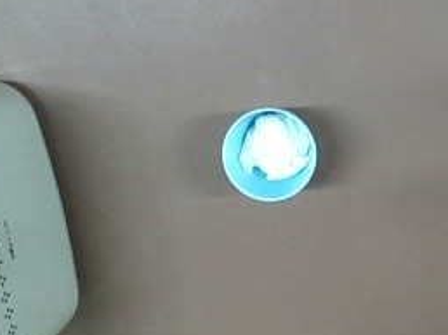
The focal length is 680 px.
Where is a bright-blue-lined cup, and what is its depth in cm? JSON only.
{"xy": [264, 190], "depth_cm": 57.0}
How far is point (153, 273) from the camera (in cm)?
65.0
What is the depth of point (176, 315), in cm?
65.6
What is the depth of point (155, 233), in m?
0.643
